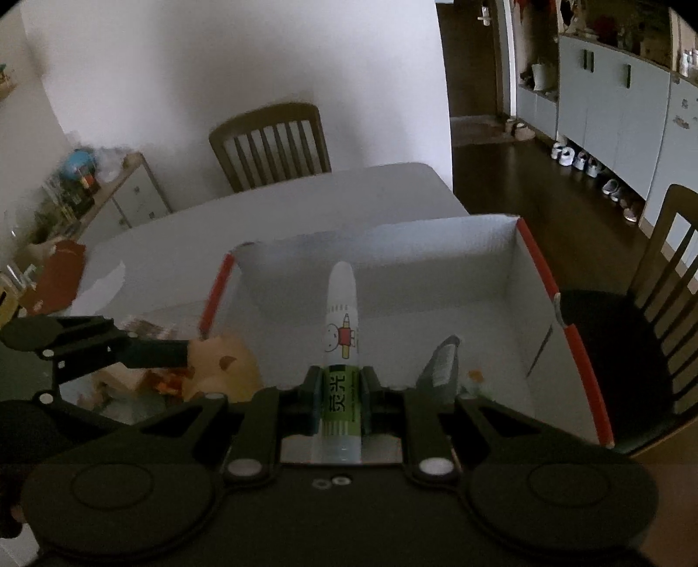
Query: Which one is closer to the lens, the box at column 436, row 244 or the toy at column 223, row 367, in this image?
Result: The toy is closest.
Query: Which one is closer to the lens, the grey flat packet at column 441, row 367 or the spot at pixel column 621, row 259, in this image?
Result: The grey flat packet at column 441, row 367 is closest.
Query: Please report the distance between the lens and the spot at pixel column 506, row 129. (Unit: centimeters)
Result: Roughly 217.4 cm.
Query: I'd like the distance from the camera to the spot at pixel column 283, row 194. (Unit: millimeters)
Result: 567 mm or so.
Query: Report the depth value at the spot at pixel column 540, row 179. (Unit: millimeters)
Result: 1725 mm, roughly.
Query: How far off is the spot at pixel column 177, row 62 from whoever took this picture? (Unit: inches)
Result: Its depth is about 33.3 in.
